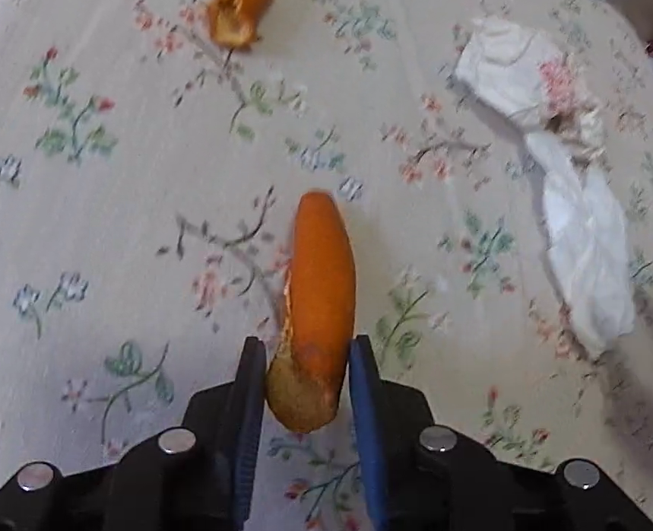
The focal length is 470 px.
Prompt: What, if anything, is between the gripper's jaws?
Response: The lower end of an orange, carrot-like object is between the jaws.

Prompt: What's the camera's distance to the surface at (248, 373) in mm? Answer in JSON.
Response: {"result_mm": 93}

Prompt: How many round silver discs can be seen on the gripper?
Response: Four discs

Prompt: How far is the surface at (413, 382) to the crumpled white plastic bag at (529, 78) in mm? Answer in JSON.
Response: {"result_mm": 158}

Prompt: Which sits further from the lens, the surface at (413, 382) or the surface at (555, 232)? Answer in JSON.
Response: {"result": "surface at (555, 232)"}

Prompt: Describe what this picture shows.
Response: A dark two-jawed gripper is positioned around an orange, carrot-like object on a pale floral cloth, with a crumpled white item to the right and part of another orange object at the top.

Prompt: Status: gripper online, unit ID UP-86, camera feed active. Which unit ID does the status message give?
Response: The unit ID is UP-86.

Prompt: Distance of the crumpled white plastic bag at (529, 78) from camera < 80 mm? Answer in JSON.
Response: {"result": false}

